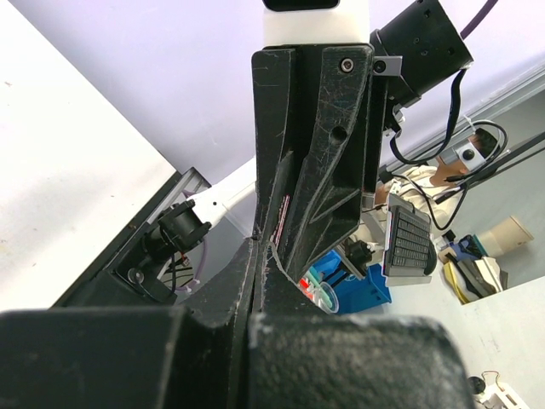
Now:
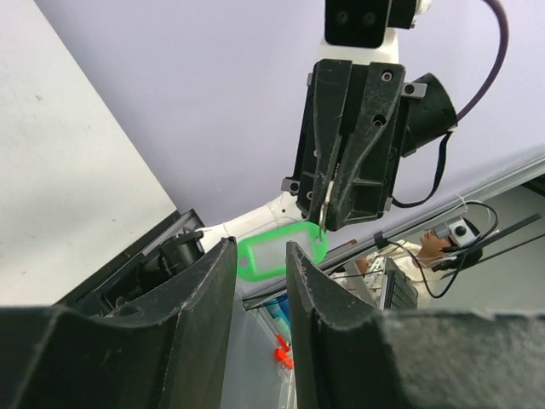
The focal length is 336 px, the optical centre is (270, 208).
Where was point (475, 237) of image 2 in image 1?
[484, 159]
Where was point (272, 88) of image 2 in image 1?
[248, 26]
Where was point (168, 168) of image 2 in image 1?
[160, 130]
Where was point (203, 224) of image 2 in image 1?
[206, 179]
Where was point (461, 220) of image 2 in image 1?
[468, 143]
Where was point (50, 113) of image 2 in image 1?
[24, 98]
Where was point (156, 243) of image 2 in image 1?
[160, 209]
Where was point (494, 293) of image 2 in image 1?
[523, 198]
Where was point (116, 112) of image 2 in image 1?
[95, 79]
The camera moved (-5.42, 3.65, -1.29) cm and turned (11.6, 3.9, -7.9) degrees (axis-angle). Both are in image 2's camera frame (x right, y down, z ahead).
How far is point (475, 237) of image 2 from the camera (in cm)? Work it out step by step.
Match in image 1: (484, 159)
Lens distortion: small
Corrected for the turn = (484, 159) rotated by (-11.6, -3.9, 7.9) degrees = (453, 255)
Disparity in x = 453 - 475 = -22 px
Pixels from centre = 453 - 270 = 183 px
Depth = (focal length * move right - pixels from centre * move ahead) / disparity = (336 * (-5.42) - 183 * (-1.29)) / (-22) = (-1821.12 - (-236.07)) / (-22) = -1585.05 / (-22) = 72.0 cm
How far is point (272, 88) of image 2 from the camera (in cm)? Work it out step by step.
Match in image 1: (248, 26)
Lens distortion: small
Corrected for the turn = (248, 26) rotated by (-11.6, -3.9, 7.9) degrees = (247, 103)
Disparity in x = 247 - 272 = -25 px
Pixels from centre = 247 - 270 = -23 px
Depth = (focal length * move right - pixels from centre * move ahead) / disparity = (336 * (-5.42) - (-23) * (-1.29)) / (-25) = (-1821.12 - 29.67) / (-25) = -1850.79 / (-25) = 74.0 cm
